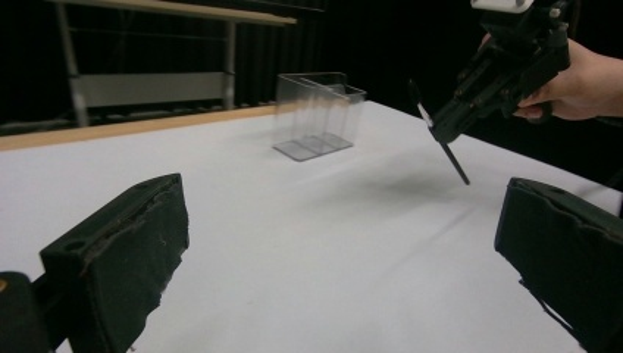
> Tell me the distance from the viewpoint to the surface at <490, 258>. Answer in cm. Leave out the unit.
30.8
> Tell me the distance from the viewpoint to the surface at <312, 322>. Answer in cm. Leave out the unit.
21.4
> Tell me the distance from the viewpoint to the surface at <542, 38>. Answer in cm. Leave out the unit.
26.4
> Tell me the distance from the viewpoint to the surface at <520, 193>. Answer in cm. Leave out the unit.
8.1
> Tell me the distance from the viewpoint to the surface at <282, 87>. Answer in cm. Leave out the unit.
41.2
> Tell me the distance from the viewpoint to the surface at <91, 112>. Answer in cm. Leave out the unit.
188.5
